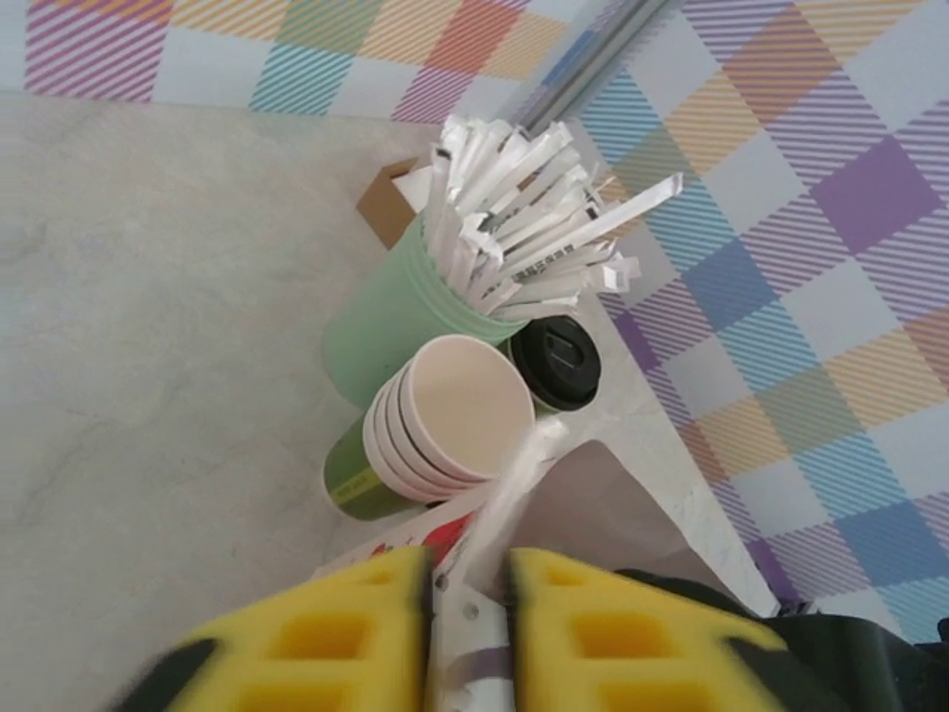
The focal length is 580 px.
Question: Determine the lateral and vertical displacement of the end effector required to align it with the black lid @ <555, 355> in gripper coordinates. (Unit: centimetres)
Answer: 6.9 cm to the right / 12.5 cm down

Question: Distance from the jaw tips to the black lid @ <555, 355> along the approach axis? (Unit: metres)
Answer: 0.340 m

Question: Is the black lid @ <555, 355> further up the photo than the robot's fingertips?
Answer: yes

